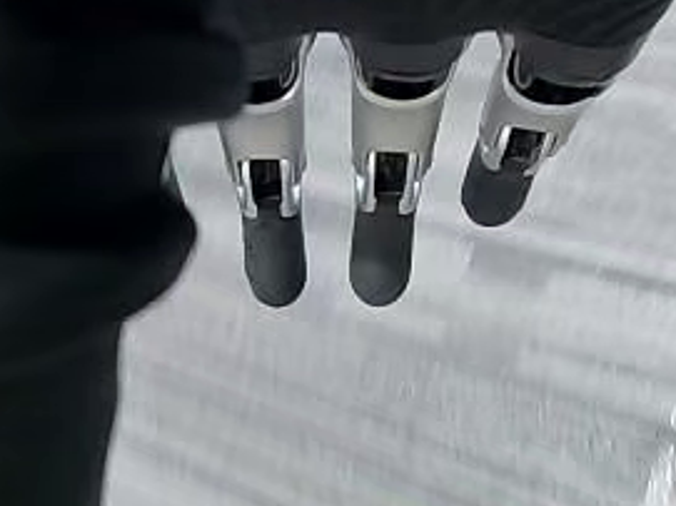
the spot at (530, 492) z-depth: 22.3 inches
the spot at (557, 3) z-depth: 3.4 inches
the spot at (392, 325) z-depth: 25.7 inches
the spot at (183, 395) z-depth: 29.0 inches
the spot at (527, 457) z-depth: 22.5 inches
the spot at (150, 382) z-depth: 29.9 inches
